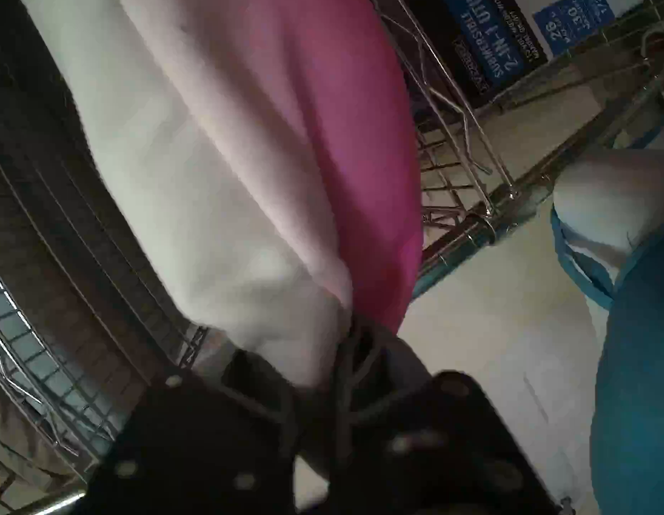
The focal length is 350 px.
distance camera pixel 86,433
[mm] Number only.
251
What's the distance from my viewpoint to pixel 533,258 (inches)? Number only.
33.4
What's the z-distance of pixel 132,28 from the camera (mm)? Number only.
80
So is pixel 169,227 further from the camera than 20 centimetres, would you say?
No
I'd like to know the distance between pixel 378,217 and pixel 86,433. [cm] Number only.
29.6
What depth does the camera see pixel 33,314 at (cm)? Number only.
26.6
